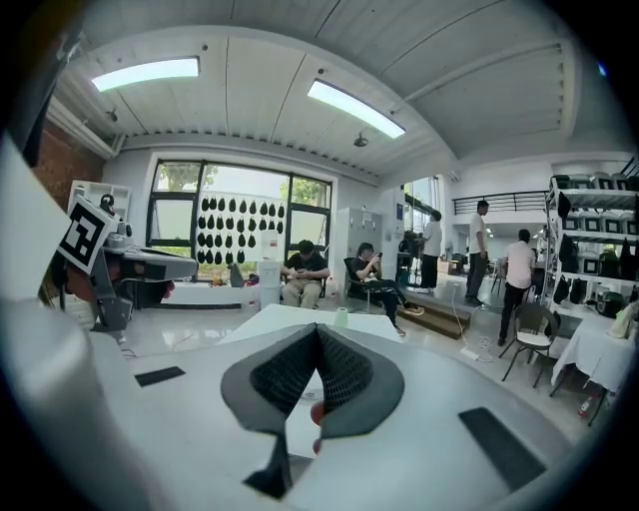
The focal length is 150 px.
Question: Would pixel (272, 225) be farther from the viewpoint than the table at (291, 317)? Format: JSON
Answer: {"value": true}

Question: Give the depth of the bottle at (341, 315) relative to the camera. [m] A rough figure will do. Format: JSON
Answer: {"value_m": 0.56}

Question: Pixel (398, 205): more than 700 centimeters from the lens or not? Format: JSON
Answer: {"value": false}

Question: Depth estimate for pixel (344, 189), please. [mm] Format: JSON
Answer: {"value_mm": 3031}

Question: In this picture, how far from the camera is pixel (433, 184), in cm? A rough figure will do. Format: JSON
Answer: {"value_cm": 442}

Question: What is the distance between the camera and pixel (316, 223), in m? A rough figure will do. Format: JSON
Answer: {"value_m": 3.15}

